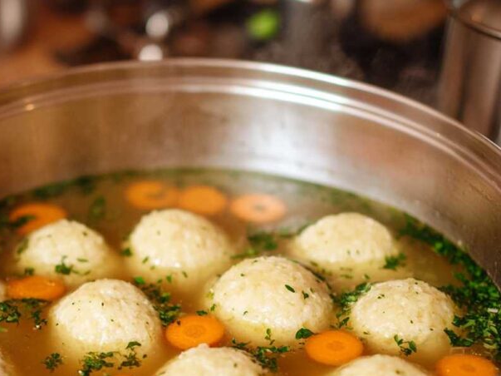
The surface at (458,235) sits 22.9 in from the camera.
Measured from the camera, the sliced carrot near (333,348) is 20.5 in away.
The depth of the surface at (113,290) is 21.0 in.
